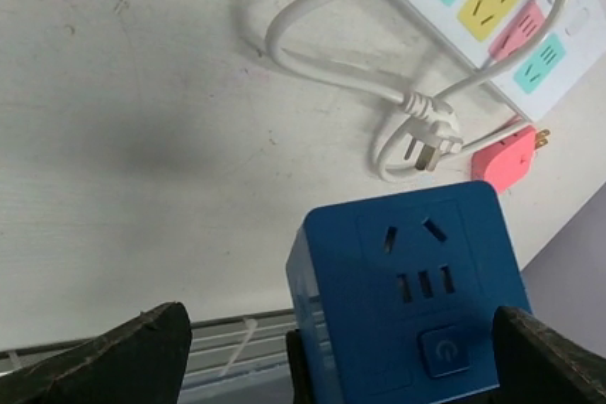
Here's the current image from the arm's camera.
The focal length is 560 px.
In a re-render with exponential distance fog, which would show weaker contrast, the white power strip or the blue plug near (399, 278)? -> the white power strip
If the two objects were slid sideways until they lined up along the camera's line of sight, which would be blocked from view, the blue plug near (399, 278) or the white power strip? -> the white power strip
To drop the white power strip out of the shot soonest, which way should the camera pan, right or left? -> left
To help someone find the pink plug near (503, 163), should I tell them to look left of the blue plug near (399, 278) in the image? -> no
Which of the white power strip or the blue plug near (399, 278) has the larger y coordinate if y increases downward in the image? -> the blue plug
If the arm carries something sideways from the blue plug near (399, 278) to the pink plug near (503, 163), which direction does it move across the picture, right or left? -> right
